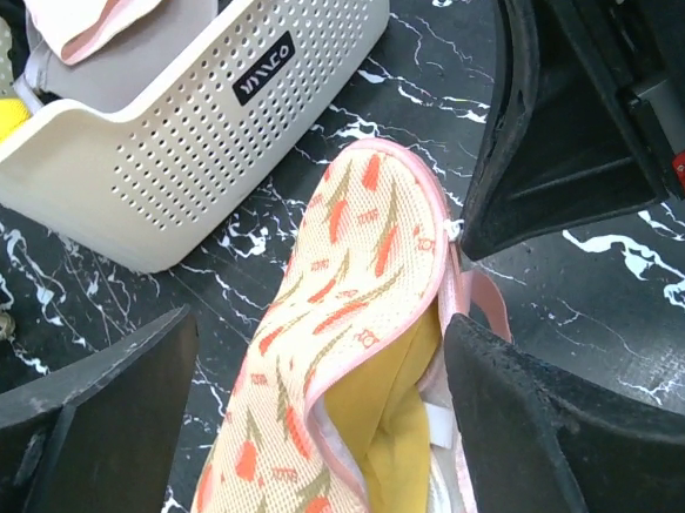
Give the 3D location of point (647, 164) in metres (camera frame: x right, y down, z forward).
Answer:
(0.105, -0.031, 0.177)

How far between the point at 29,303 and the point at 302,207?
0.26m

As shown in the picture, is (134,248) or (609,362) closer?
(609,362)

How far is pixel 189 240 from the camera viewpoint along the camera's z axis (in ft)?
1.31

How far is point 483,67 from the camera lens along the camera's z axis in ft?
1.42

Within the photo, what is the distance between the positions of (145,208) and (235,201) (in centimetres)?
8.7

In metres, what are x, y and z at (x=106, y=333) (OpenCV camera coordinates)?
(-0.194, 0.064, 0.409)

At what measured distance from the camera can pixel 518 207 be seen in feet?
0.69

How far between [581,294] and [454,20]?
26.6cm

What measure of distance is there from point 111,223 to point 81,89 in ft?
0.31

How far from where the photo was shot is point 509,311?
0.36 meters

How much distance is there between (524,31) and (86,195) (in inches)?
9.99

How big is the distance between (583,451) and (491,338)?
0.164 feet

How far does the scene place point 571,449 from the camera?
2.85 inches

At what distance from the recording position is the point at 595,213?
20.1cm

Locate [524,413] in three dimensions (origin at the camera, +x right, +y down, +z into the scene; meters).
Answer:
(0.031, 0.027, 0.088)

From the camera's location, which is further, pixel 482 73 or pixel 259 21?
pixel 482 73

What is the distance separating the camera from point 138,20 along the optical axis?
33.9 centimetres

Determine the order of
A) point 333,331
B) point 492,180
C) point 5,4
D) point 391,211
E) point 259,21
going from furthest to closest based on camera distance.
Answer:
point 5,4, point 259,21, point 391,211, point 333,331, point 492,180

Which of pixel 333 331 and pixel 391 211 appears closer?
pixel 333 331

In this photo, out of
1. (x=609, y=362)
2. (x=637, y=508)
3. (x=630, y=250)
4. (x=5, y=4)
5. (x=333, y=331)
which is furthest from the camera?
(x=5, y=4)

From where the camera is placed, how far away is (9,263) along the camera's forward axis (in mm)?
454

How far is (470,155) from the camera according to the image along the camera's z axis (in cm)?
40.6
